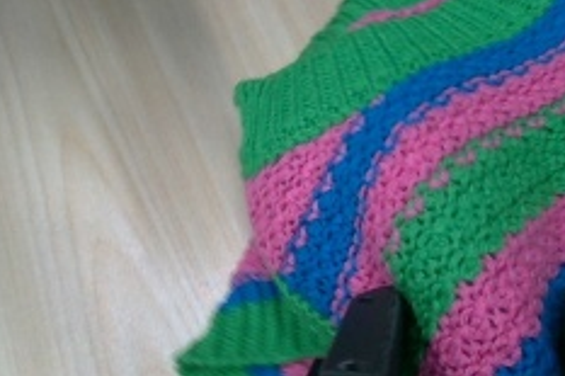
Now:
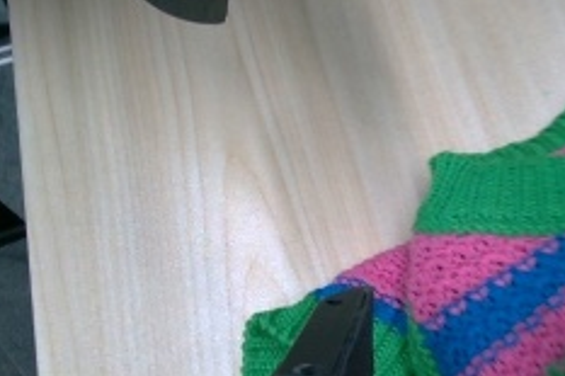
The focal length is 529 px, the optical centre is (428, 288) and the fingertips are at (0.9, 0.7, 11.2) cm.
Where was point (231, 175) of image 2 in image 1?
[68, 158]
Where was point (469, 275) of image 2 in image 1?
[296, 198]
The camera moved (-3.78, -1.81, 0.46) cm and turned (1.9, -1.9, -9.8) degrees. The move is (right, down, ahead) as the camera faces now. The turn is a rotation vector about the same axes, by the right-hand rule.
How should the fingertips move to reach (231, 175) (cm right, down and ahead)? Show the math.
Match in image 1: (68, 158)
Lens distortion: small
Corrected for the turn = (68, 158) rotated by (-1.9, 1.9, 9.8) degrees = (121, 123)
Disparity in x = 121 - 231 = -110 px
Pixels from centre = 121 - 428 = -307 px
Depth = (focal length × move right - pixels from centre × move ahead) / disparity = (529 × (-3.78) - (-307) × 0.46) / (-110) = (-1999.62 - (-141.22)) / (-110) = -1858.4 / (-110) = 16.9 cm
Right of the camera = (x - centre x) × depth / focal length = (231 - 428) × 16.9 / 529 = -6.3 cm
Down from the camera = (y - centre y) × depth / focal length = (175 - 288) × 16.9 / 529 = -3.6 cm
From the fingertips = (right, down, depth) - fingertips = (-6.3, -3.6, 16.9) - (0.9, 0.7, 11.2) = (-7.2, -4.3, 5.7) cm
Would closing now pinch that exact spot? no
